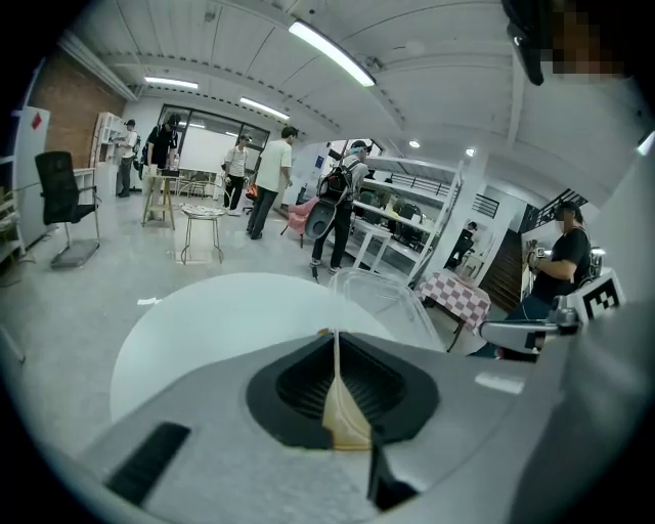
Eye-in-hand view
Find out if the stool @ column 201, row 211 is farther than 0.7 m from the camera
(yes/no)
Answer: yes
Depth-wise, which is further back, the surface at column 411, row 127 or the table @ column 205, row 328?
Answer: surface at column 411, row 127
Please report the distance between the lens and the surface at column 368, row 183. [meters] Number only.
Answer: 3.58
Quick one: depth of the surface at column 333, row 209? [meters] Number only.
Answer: 2.33
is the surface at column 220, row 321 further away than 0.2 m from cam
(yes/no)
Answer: yes
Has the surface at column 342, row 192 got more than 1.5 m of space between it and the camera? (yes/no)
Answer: yes
